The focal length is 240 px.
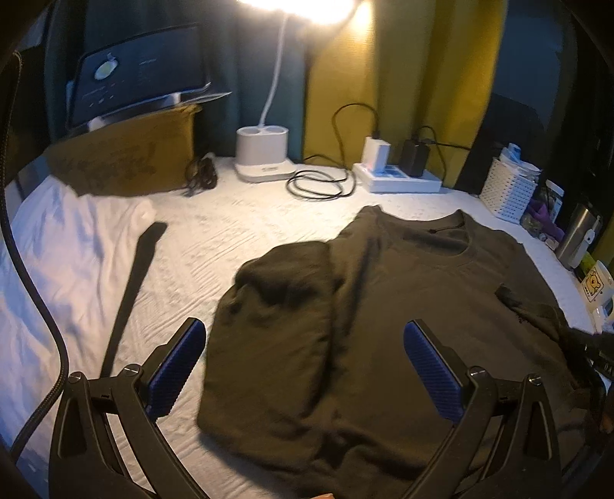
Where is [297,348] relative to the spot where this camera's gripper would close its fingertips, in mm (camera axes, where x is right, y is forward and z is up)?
(-5, 18, -28)

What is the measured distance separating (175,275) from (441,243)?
332mm

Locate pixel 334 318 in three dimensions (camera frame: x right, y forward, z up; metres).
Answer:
(0.022, 0.181, -0.051)

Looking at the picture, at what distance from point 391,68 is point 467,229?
306 mm

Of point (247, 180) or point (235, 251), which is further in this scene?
point (247, 180)

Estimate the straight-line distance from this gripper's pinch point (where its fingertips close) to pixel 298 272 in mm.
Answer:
51

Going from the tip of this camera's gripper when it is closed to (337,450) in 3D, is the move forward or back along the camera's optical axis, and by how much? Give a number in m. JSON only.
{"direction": "back", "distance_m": 0.019}

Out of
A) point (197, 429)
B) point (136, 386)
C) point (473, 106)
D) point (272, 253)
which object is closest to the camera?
point (136, 386)

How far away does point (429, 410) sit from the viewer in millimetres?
136

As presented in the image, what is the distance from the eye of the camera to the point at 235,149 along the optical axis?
1.246 ft

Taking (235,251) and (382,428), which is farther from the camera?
(235,251)

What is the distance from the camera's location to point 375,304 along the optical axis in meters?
0.213

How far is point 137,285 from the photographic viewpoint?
0.626ft

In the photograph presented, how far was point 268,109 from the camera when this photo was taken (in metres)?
0.360

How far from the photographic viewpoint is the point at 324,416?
0.121 metres

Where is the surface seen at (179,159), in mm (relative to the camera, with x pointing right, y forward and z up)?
(-189, 296, 141)

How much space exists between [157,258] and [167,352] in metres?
0.187

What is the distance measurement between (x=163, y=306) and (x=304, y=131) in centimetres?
38.2

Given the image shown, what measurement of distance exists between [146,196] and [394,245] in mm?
375

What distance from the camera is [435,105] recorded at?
1.137 ft

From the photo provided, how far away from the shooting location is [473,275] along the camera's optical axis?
0.829ft

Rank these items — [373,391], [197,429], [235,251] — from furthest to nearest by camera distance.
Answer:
1. [235,251]
2. [373,391]
3. [197,429]

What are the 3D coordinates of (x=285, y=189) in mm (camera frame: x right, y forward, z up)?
(-32, 361, 102)

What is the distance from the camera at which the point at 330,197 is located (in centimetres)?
35.2

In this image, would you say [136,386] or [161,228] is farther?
[161,228]

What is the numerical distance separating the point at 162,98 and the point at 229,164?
0.615 ft

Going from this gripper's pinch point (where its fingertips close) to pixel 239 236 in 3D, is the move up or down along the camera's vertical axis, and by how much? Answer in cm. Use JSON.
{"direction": "up", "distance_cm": 5.5}
